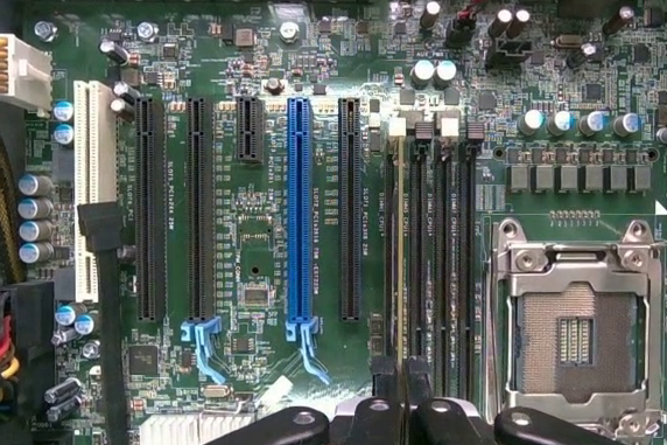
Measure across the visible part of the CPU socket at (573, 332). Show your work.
Actual size ≈ 7.3 cm
Endpoints: (493, 331), (661, 334)
Size in pixels = √((661 - 493)² + (334 - 331)²) = 168 px
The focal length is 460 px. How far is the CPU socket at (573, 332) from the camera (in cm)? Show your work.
Depth = focal length · actual size / size in pixels = 460 · 7.3 / 168 = 20.0 cm
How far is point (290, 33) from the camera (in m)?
0.189
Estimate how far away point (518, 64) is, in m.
0.193
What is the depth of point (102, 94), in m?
0.178
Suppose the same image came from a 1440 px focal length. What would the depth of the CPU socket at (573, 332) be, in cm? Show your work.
Depth = focal length · actual size / size in pixels = 1440 · 7.3 / 168 = 62.6 cm
